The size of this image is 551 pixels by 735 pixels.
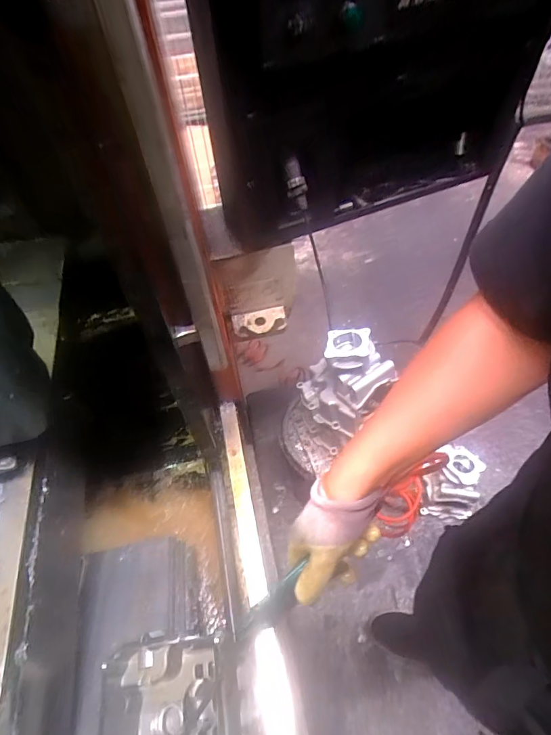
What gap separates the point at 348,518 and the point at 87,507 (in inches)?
33.55

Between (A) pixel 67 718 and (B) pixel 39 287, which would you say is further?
(B) pixel 39 287

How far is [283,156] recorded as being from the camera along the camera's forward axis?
2.339 ft

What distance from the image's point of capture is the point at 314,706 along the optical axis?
105.1 centimetres

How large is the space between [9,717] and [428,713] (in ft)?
3.165

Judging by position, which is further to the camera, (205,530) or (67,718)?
(205,530)

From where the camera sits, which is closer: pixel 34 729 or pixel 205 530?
pixel 34 729

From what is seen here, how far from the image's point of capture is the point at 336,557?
0.435 meters

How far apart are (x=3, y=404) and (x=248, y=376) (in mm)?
1340

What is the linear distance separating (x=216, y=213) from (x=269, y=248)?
0.149 metres

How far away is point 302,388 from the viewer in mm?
1055

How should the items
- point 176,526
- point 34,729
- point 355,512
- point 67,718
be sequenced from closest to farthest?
point 355,512 < point 34,729 < point 67,718 < point 176,526

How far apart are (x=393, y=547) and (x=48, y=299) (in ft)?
3.981

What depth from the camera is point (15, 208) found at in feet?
3.779

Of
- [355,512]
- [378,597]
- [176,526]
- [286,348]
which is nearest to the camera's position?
[355,512]

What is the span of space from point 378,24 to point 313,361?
1.580 metres

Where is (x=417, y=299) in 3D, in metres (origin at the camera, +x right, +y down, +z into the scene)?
(0.754, -0.362, 2.240)

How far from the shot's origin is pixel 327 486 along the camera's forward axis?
44.6 cm

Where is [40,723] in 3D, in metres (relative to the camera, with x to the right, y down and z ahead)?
(-0.351, 0.534, 0.631)

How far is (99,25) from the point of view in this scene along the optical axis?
33.0 centimetres

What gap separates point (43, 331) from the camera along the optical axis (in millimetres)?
971

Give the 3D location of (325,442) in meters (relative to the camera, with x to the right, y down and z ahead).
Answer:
(0.128, 0.194, 1.084)

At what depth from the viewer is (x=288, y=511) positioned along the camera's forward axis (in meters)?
1.380
